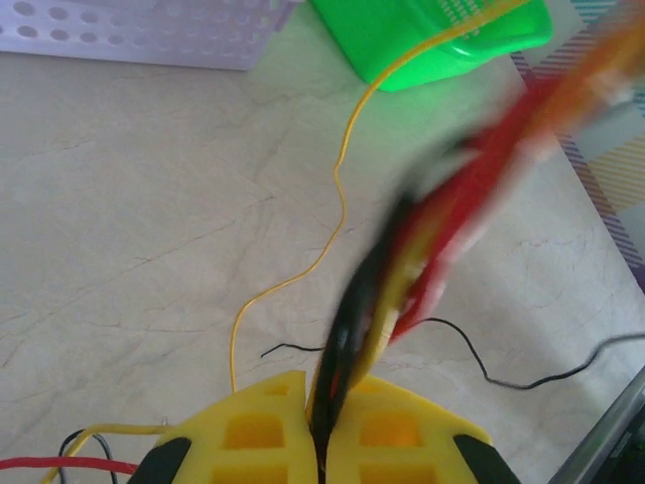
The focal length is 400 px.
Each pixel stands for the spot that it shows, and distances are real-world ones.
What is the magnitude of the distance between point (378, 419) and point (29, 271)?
200 mm

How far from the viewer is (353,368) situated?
6.4cm

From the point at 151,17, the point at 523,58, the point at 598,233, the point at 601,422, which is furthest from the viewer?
the point at 523,58

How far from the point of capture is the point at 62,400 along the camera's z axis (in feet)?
0.603

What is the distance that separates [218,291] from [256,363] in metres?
0.048

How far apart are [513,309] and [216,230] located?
285 millimetres

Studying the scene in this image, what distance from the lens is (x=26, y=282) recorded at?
0.194 metres

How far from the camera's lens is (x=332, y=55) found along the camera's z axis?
1.229 ft

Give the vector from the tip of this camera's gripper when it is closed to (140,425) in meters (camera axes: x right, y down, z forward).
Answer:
(-0.089, 0.055, 0.102)

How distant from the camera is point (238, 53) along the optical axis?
0.288 meters

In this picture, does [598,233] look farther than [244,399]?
Yes

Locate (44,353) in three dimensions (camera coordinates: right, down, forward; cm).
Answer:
(-13.0, 5.3, 18.7)

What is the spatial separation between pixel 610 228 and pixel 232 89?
60.8 cm

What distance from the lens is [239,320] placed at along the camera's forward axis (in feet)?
0.785

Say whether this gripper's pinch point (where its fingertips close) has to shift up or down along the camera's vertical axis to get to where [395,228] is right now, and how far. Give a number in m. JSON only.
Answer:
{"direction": "up", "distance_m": 0.037}

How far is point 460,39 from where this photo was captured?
0.993ft

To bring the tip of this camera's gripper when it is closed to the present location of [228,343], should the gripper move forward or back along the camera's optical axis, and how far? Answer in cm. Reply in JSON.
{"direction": "forward", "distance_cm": 13.8}

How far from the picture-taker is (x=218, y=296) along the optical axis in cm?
23.8

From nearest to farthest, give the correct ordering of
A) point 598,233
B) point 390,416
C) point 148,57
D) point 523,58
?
point 390,416, point 148,57, point 598,233, point 523,58

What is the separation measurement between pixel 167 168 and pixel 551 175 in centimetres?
47.6

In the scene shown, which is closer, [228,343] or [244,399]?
[244,399]

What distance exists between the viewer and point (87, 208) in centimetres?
22.0

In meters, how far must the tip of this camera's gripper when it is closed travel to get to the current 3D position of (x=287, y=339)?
0.160

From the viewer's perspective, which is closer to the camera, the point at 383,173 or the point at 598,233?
the point at 383,173

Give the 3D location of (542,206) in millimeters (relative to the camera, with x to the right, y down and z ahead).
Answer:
(269, -44, 468)

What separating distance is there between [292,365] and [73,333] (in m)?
0.122

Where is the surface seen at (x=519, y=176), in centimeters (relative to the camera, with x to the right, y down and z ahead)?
(24.0, -7.9, 46.6)
